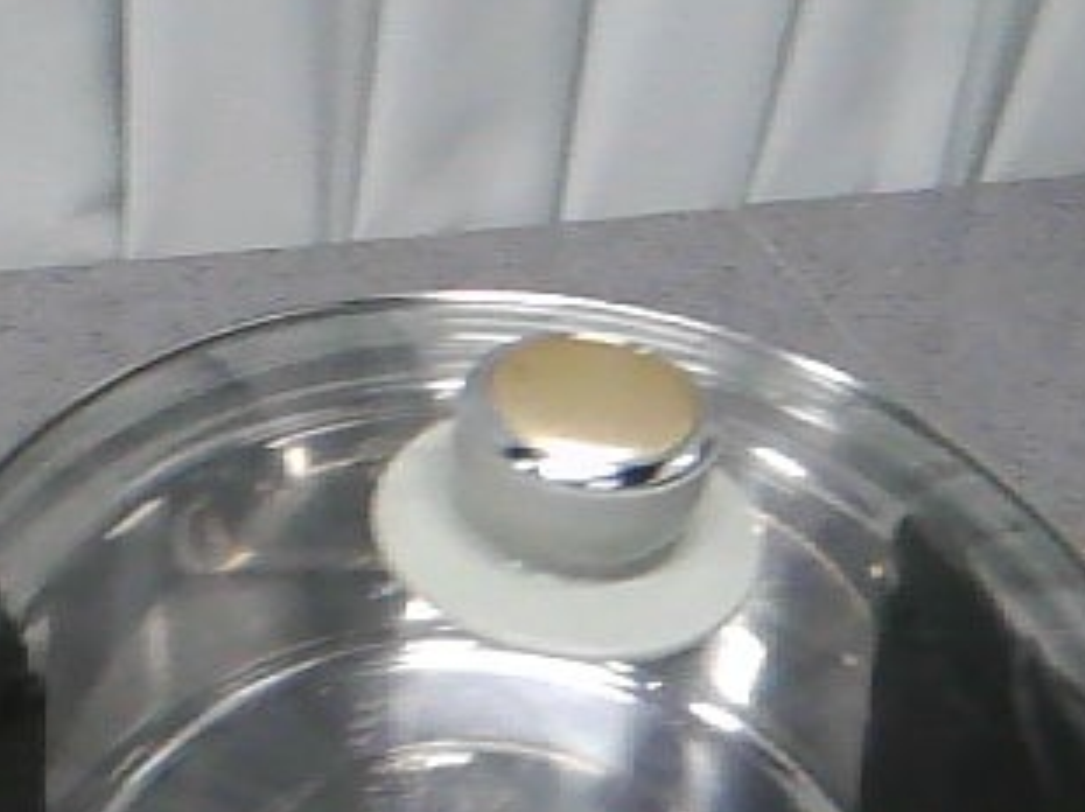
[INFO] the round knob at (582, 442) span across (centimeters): 4.3
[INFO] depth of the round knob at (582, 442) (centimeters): 28.6
